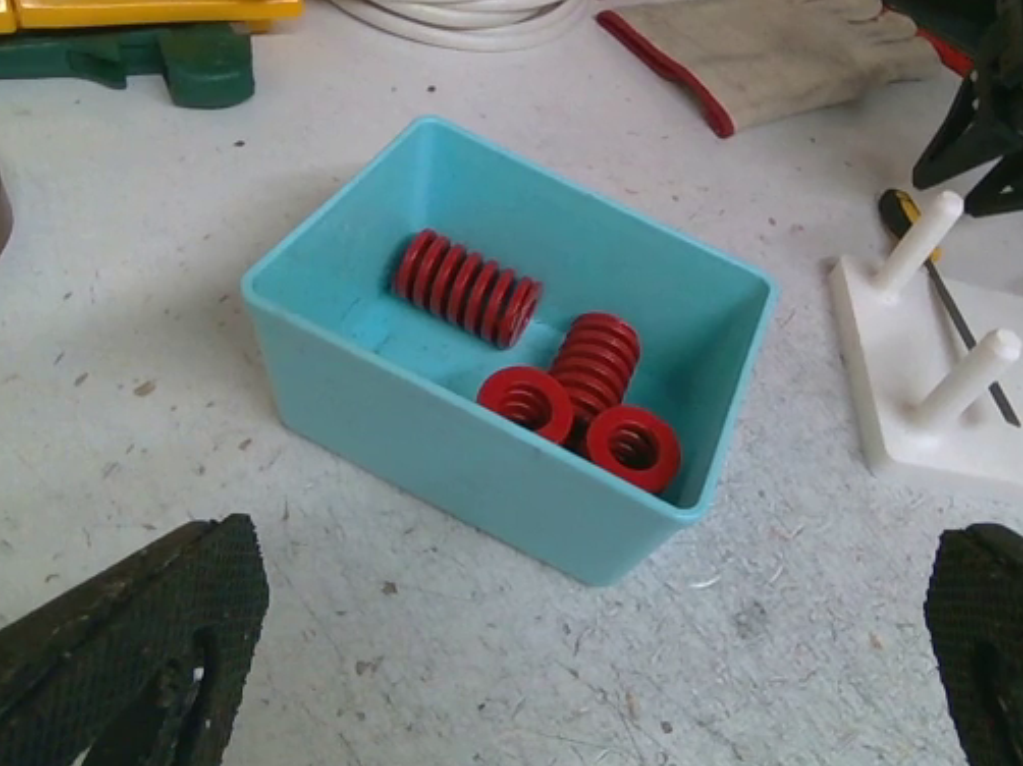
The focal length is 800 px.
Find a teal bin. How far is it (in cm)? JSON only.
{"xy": [375, 381], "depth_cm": 22.1}
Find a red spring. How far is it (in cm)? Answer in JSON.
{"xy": [445, 280], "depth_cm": 29.8}
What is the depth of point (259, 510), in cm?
25.1
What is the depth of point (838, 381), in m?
0.36
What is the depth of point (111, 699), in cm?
6.7
